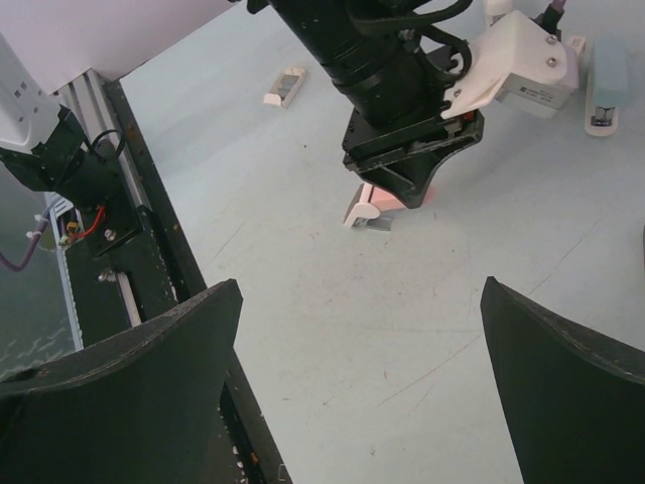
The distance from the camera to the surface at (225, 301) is 5 in.
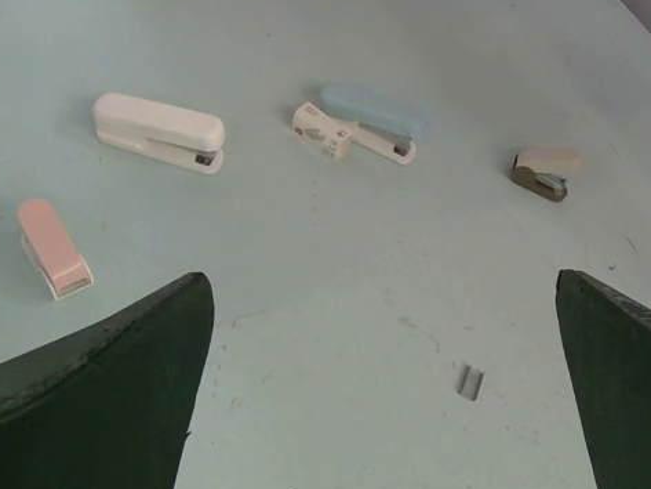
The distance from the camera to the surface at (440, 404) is 18 in.
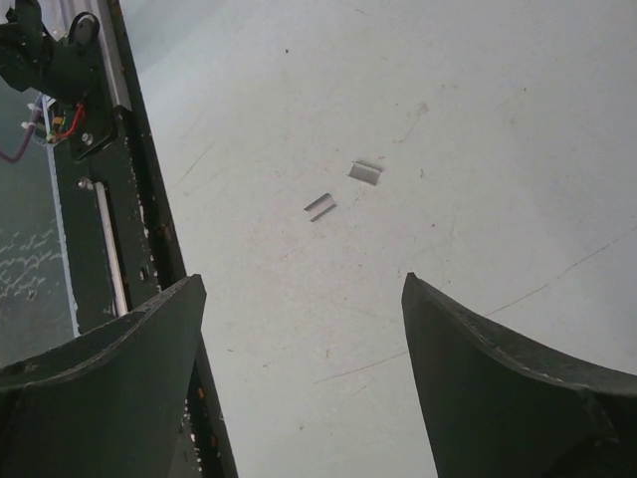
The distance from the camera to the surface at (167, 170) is 18 in.
